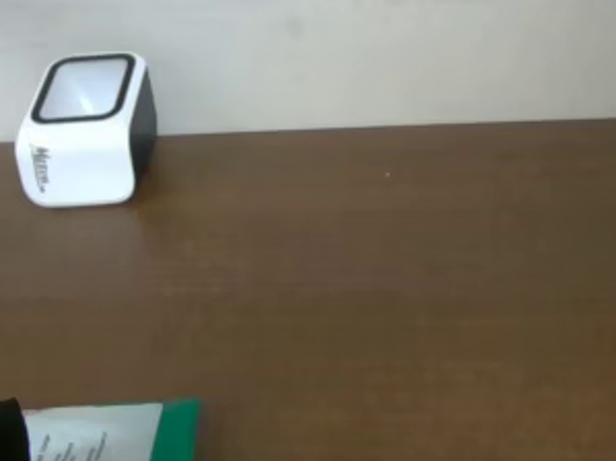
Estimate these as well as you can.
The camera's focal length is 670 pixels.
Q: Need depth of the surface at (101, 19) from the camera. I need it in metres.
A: about 0.600 metres
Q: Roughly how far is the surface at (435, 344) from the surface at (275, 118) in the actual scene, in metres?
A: about 0.335 metres
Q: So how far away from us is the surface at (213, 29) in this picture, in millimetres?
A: about 594 millimetres
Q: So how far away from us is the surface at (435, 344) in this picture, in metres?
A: about 0.362 metres
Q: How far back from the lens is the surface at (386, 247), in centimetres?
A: about 44.9 centimetres
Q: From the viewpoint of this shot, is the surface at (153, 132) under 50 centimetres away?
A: no
